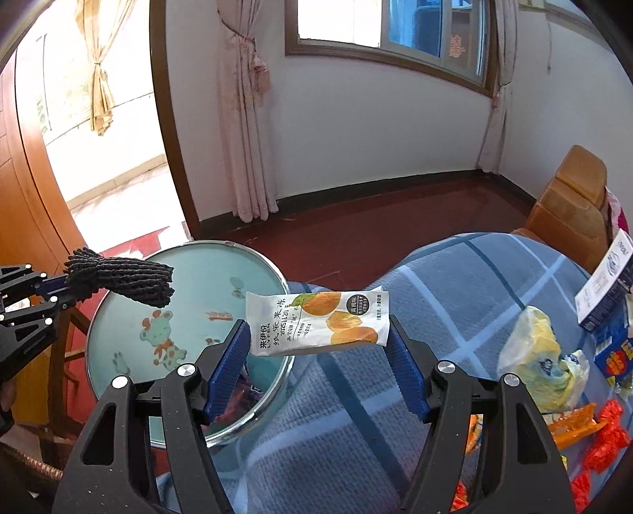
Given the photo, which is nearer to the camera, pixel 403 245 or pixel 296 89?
pixel 296 89

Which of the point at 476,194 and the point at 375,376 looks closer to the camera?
the point at 375,376

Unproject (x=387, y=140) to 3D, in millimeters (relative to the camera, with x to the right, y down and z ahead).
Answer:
(455, -723, 1319)

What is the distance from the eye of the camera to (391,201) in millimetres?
1539

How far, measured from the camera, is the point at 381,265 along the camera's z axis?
1.115 meters

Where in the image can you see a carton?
(605,285)

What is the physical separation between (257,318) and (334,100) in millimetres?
1226

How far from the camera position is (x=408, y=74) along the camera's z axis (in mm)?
1040

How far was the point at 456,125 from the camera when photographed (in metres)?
1.432

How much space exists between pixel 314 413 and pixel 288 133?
1164 millimetres

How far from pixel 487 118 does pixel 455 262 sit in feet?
7.491

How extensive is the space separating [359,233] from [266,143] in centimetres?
66.2

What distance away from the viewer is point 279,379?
15.5cm

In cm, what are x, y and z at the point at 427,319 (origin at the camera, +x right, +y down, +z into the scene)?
(9.3, 4.9, 17.9)

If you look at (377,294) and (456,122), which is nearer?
(377,294)

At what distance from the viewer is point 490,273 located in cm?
21.4

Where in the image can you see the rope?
(122, 283)

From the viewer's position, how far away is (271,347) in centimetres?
11.0

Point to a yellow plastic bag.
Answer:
(542, 360)

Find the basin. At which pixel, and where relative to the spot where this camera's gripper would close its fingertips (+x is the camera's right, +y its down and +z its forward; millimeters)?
(118, 328), offset (-225, 43, 77)

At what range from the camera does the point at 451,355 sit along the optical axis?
0.156 metres

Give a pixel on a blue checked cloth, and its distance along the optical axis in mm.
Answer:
[454,300], 191 mm
